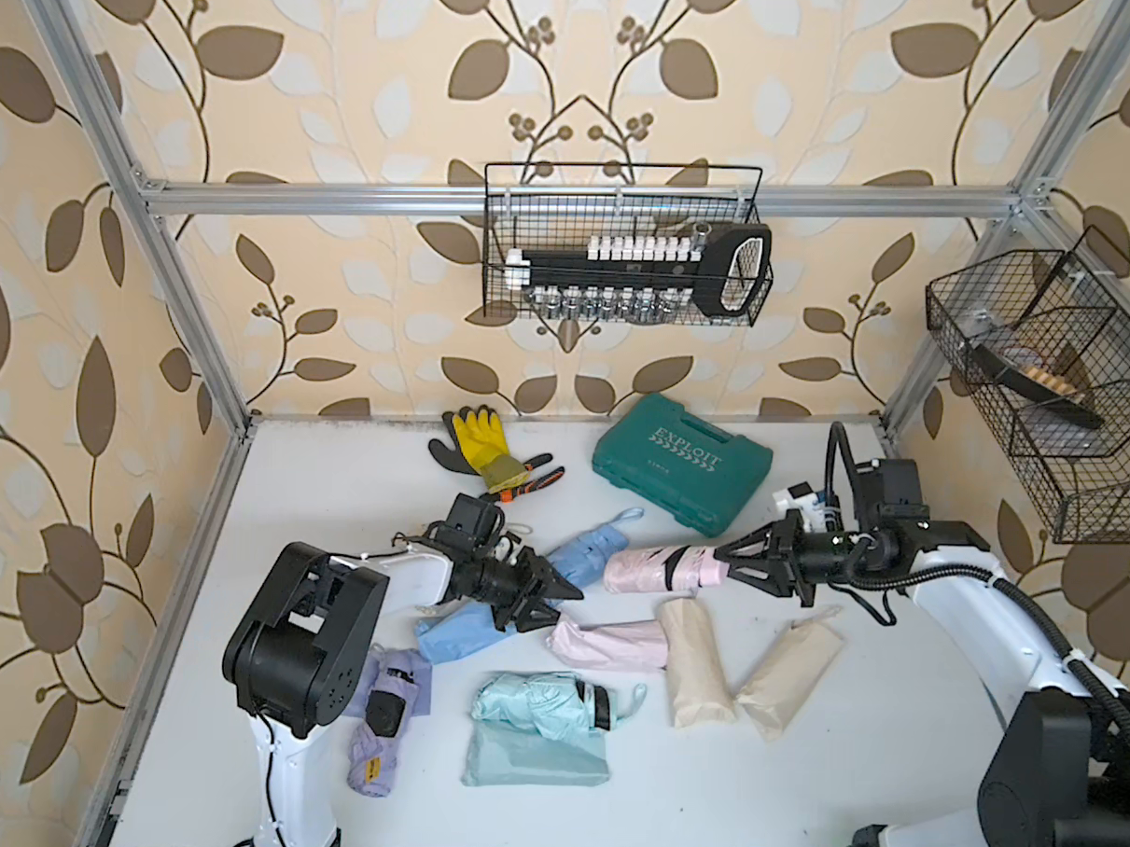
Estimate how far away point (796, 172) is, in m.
0.921
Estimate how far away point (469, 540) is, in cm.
81.8
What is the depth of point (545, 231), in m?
0.955
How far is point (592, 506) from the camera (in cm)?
111.6
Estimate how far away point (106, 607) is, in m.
0.896
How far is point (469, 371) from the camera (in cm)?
118.0
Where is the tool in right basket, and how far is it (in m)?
(1034, 384), 0.755 m
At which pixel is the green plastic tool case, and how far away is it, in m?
(652, 450), 1.125 m
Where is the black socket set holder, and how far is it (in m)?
(719, 269), 0.853 m
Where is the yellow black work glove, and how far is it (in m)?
(476, 444), 1.159 m
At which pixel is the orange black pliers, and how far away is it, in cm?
(531, 465), 114.7 cm
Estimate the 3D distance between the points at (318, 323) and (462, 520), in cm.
49.4
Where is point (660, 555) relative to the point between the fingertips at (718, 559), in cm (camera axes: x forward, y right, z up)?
3.8, -6.2, 0.1
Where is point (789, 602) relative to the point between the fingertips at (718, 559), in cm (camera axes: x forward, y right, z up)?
-4.9, 6.8, -4.4
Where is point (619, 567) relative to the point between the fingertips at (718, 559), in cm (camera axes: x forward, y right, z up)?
5.4, -11.2, -1.6
